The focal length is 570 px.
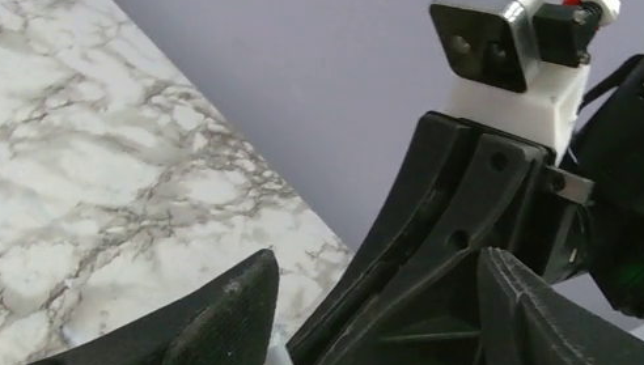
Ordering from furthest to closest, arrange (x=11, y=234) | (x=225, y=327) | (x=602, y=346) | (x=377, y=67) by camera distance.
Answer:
(x=377, y=67) → (x=11, y=234) → (x=225, y=327) → (x=602, y=346)

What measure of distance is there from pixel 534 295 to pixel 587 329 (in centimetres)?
1.7

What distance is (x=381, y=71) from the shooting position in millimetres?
769

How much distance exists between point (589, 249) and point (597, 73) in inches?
18.82

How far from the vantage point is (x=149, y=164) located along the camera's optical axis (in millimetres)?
646

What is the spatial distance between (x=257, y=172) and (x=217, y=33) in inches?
8.69

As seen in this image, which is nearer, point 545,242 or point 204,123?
point 545,242

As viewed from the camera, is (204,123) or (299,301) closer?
(299,301)

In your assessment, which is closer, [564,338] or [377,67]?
[564,338]

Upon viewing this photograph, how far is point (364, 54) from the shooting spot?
771mm

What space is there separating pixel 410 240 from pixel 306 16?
629mm

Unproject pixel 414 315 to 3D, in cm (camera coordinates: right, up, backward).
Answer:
(3.4, -4.8, -20.2)

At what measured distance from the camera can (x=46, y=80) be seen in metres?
0.63

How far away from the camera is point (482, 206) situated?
0.20 meters

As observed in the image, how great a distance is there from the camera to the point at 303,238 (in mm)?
743

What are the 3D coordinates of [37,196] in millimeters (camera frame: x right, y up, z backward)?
(-239, -13, -520)

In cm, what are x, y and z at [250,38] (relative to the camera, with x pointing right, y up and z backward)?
(-9.8, 20.4, -83.0)

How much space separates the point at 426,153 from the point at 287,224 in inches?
20.86

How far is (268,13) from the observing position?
81.0 centimetres

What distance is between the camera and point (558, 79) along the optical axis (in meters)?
0.22

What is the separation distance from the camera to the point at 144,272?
0.54 m

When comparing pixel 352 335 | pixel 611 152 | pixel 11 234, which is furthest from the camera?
pixel 11 234

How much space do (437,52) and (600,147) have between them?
0.50 metres
